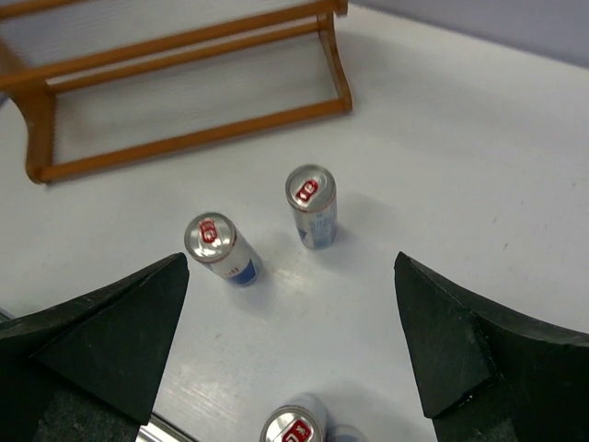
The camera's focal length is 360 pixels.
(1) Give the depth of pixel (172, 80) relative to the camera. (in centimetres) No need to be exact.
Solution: Approx. 61 centimetres
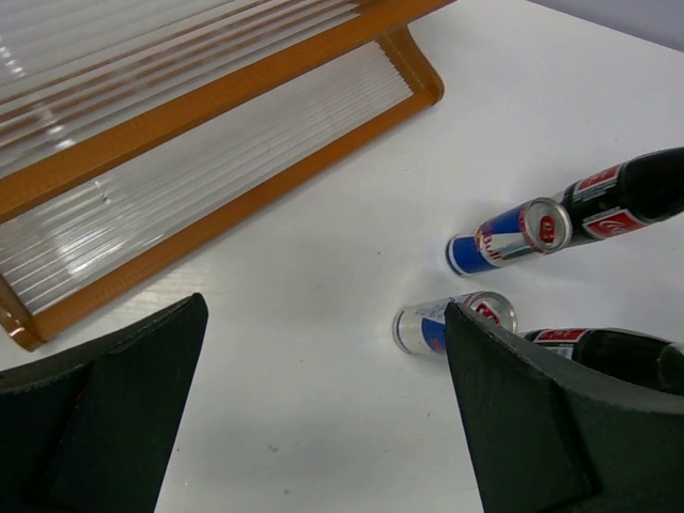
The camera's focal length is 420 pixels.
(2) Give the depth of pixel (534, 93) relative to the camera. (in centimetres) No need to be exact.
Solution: Approx. 59 centimetres
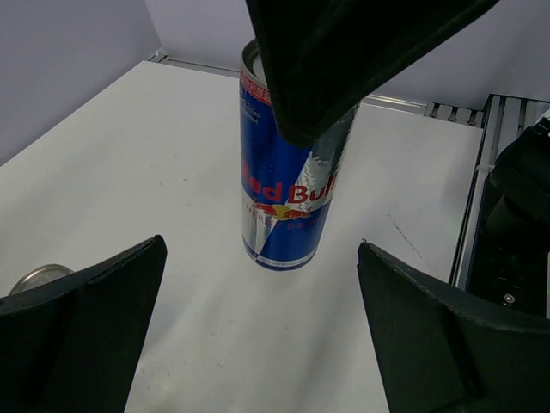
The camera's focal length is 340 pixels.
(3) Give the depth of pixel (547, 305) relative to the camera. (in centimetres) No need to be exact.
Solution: Approx. 33 centimetres
